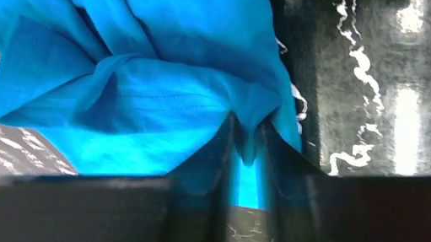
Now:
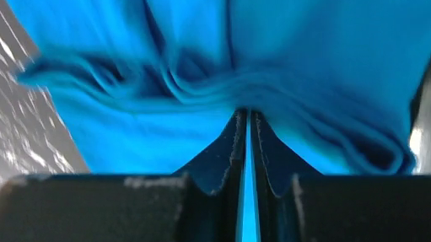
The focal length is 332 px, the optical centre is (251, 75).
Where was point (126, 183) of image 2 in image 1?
on the gripper
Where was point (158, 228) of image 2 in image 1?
on the gripper
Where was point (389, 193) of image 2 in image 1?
on the gripper
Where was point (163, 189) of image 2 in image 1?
on the gripper
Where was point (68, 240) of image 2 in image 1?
on the gripper
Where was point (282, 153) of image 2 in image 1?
on the gripper
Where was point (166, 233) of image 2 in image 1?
on the gripper
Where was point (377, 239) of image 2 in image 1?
on the gripper
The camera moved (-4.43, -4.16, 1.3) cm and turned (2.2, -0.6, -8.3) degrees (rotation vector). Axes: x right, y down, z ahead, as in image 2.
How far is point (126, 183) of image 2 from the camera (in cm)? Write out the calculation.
Match in image 1: it moves with the camera, so can't triangulate
Estimated depth ≈ 3.4 cm
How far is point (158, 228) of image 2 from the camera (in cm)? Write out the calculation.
Match in image 1: it moves with the camera, so can't triangulate
Estimated depth ≈ 3.1 cm
